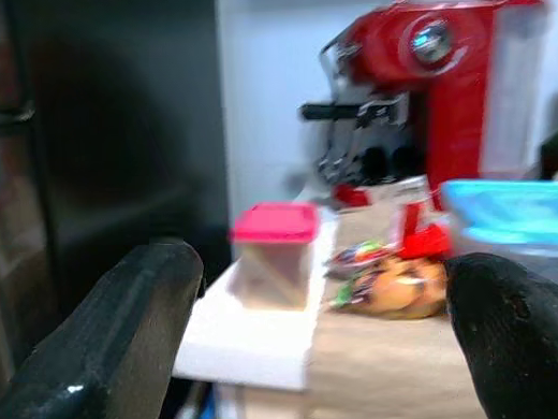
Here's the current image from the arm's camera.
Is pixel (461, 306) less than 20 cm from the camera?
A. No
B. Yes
B. Yes
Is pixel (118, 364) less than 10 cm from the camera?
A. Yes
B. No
A. Yes
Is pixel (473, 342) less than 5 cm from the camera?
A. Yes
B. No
B. No
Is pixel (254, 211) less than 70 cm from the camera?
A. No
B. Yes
B. Yes
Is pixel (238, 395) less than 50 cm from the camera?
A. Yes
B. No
A. Yes
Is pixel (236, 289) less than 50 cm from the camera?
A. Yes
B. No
A. Yes
